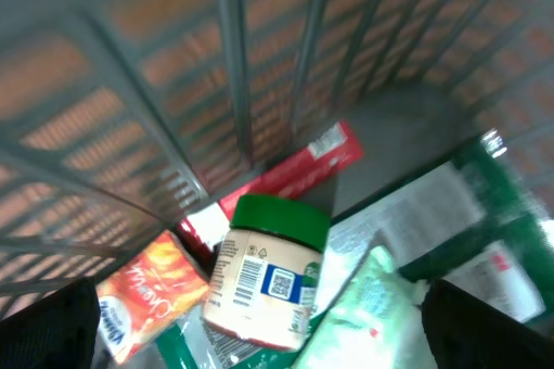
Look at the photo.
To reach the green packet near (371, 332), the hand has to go right.
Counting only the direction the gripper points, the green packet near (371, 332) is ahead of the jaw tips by 9 cm.
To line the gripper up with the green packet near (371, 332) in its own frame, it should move 7 cm to the right and 13 cm down.
